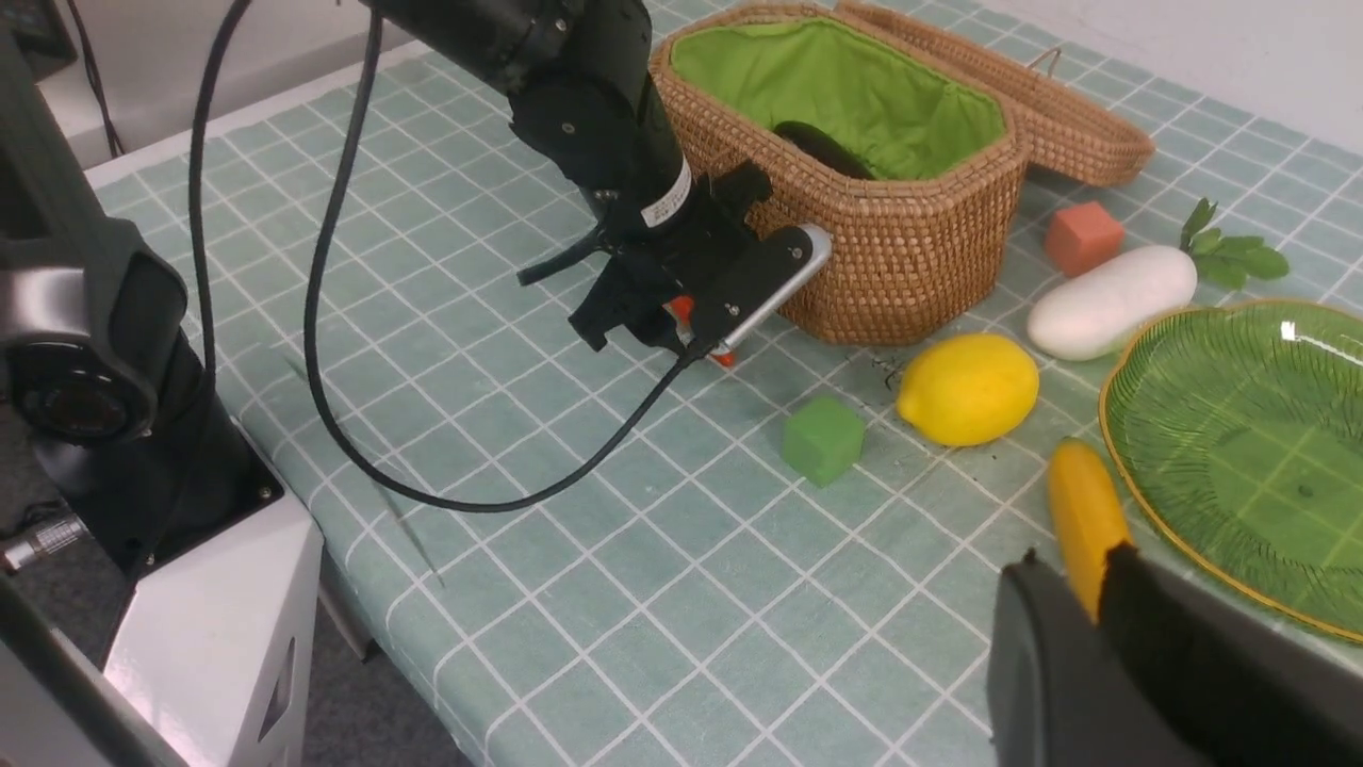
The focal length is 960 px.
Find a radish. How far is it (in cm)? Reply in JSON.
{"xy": [1086, 317], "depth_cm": 62.9}
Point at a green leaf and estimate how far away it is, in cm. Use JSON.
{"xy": [1261, 262], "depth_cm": 66.9}
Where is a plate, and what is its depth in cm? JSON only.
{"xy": [1232, 392], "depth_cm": 62.2}
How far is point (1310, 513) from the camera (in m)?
0.56
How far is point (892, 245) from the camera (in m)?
0.60
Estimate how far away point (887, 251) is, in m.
0.60
